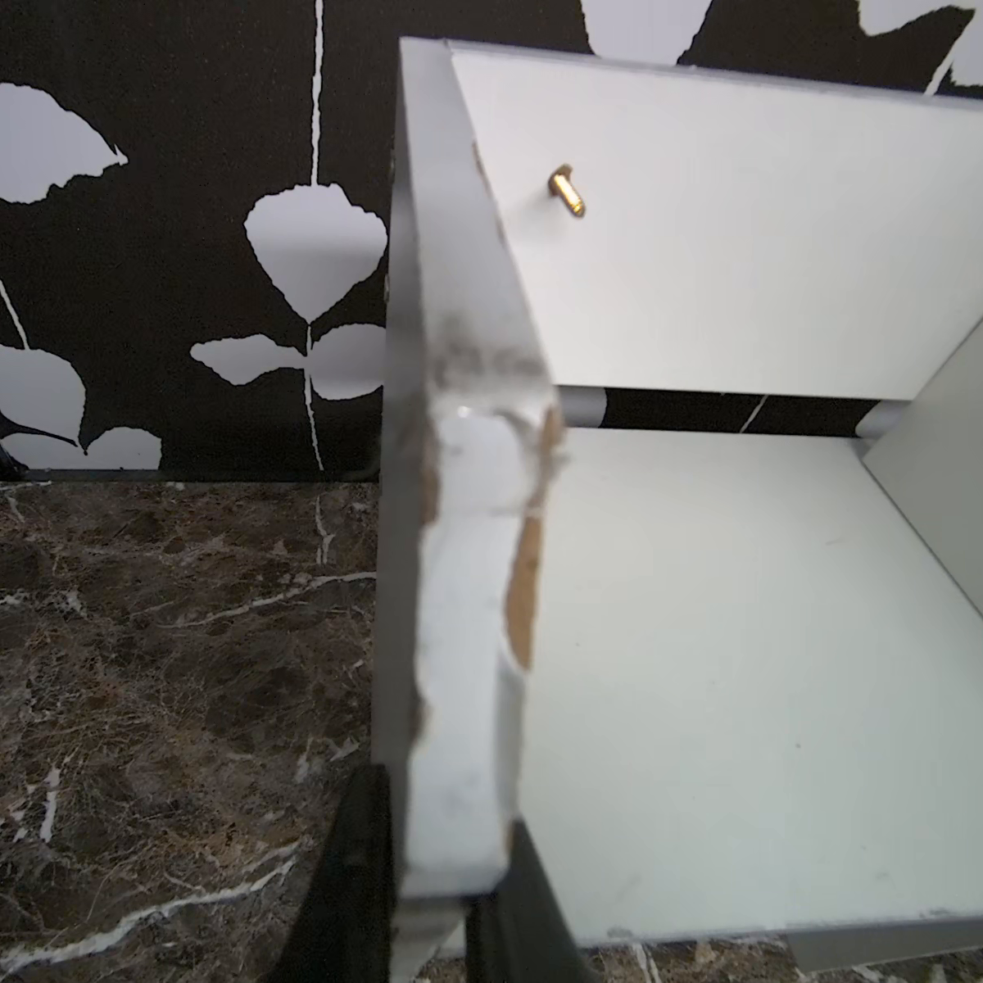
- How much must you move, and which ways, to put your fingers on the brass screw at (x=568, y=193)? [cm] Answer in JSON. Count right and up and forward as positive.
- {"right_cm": 3.4, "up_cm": 8.5, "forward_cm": 9.0}
